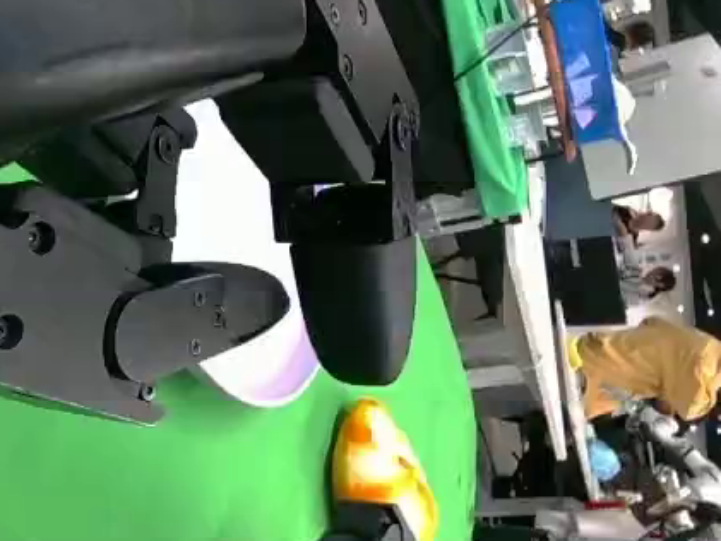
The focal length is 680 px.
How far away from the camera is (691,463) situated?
235.1 cm

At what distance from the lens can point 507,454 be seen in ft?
12.052

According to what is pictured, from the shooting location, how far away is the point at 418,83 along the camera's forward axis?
986 millimetres

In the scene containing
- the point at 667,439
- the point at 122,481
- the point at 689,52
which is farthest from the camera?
the point at 667,439

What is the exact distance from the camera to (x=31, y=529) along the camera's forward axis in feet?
0.636

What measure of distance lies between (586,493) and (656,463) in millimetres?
294

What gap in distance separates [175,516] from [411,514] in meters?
0.182

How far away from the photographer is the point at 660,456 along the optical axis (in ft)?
8.376

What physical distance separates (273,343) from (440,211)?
802 mm

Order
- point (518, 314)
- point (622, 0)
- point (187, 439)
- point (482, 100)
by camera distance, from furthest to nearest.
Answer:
1. point (622, 0)
2. point (518, 314)
3. point (482, 100)
4. point (187, 439)

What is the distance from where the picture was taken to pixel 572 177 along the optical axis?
1.750m

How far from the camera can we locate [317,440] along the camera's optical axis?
1.313 ft

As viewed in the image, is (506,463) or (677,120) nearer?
(677,120)

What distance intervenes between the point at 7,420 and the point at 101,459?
4.3cm

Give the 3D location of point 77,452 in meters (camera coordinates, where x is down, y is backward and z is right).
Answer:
(0.060, -0.217, -0.092)

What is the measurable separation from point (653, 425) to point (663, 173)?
1.426 m

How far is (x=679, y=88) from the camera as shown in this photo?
58.81 inches

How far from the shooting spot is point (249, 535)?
30.8 centimetres

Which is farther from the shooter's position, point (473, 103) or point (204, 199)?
point (473, 103)

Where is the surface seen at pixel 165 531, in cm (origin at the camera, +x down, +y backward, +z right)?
(9.8, -25.3, -7.3)

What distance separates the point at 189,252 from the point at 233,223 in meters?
0.048

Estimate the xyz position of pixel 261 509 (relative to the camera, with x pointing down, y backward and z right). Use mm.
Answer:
(113, -322, -47)

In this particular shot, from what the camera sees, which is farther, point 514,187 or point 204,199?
point 514,187
